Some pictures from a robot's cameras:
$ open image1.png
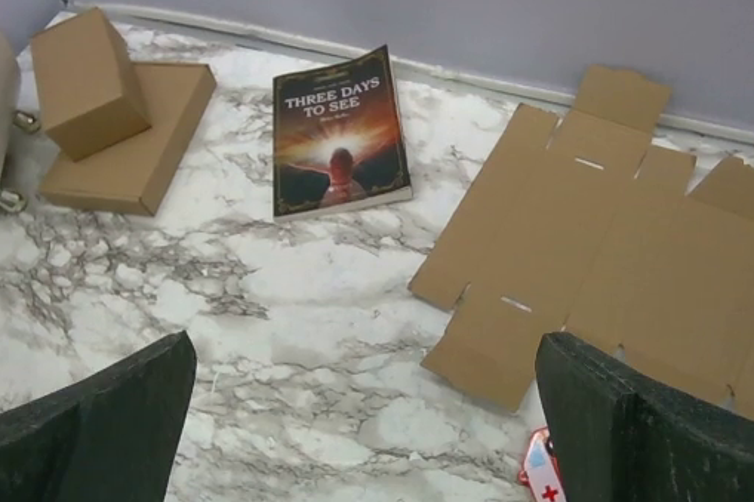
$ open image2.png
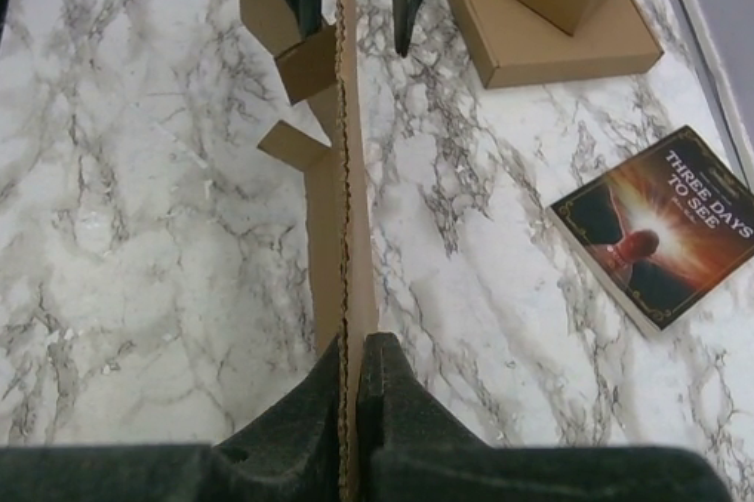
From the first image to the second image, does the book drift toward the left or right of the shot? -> Right
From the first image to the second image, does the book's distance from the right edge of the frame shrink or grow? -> Shrink
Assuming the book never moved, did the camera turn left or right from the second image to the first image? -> Right
